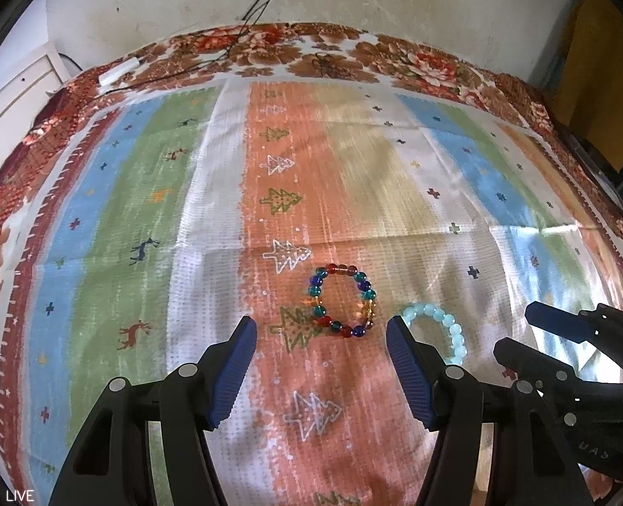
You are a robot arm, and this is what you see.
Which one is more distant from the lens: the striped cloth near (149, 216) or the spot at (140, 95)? the spot at (140, 95)
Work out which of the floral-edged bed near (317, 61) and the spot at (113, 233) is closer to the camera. the spot at (113, 233)
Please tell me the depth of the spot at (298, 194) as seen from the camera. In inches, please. 10.7 inches
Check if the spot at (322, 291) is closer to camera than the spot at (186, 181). yes
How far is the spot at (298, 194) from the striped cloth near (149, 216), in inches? 6.6 inches
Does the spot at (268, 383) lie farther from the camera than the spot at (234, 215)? no
